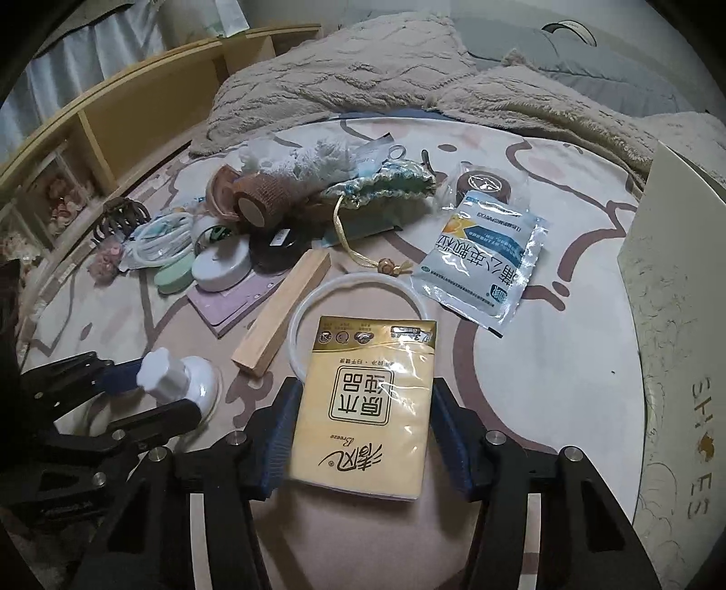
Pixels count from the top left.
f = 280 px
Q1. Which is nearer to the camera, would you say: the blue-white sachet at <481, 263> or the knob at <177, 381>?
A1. the knob

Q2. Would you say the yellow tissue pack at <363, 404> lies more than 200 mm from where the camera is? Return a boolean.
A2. false

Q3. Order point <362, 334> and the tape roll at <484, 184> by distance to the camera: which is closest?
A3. point <362, 334>

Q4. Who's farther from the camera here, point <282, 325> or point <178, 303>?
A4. point <178, 303>

